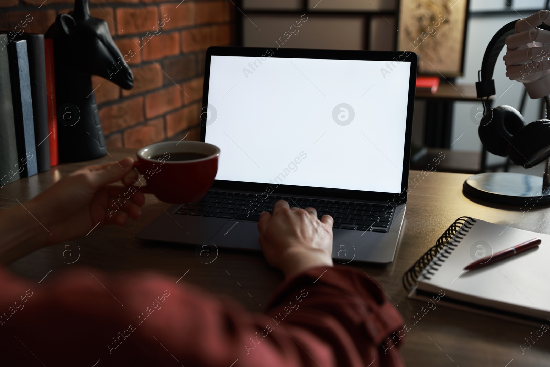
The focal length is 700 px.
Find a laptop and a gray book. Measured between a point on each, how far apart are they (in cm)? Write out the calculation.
Laptop: pixel (303, 146), depth ~ 96.2 cm
Gray book: pixel (38, 96), depth ~ 106.2 cm
Difference across the image ~ 40.8 cm
Depth difference = 106.2 - 96.2 = 10.0 cm
Total distance = sqrt(difference across the image**2 + depth difference**2) = sqrt(40.8**2 + 10.0**2) = 42.0 cm
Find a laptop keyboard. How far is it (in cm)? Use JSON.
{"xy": [323, 207], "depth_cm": 91.6}
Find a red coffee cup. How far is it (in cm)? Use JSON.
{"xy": [176, 171], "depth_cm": 77.7}
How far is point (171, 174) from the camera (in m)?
0.78
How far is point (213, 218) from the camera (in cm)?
89.9
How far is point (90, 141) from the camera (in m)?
1.16
